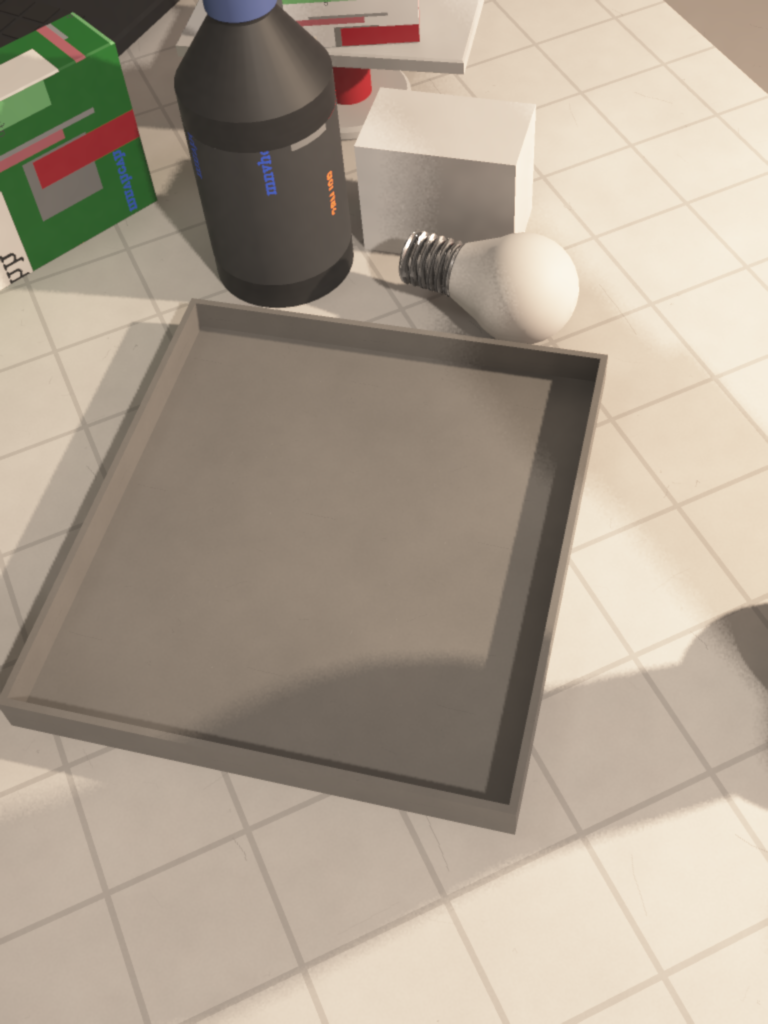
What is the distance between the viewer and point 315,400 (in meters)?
0.54

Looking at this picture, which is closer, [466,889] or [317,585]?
[466,889]

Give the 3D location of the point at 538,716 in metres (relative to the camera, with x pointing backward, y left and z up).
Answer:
(-0.447, -0.057, -0.075)

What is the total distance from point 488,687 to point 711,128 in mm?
353

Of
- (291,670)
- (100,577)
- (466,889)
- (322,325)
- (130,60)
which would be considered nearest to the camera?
(466,889)

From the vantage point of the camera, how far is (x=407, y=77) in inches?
26.93

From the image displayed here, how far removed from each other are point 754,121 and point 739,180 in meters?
0.05

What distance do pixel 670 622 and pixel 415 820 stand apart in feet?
0.41

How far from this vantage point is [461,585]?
0.48 metres

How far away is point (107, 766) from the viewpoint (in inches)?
17.62

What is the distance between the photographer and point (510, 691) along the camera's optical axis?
451mm

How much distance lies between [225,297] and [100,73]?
117mm

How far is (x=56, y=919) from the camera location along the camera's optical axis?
41.5 centimetres

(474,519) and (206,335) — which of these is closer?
(474,519)

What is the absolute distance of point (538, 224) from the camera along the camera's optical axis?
605mm

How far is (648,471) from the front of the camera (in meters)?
0.51

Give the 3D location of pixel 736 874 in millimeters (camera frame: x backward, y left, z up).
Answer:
(-409, -119, -122)
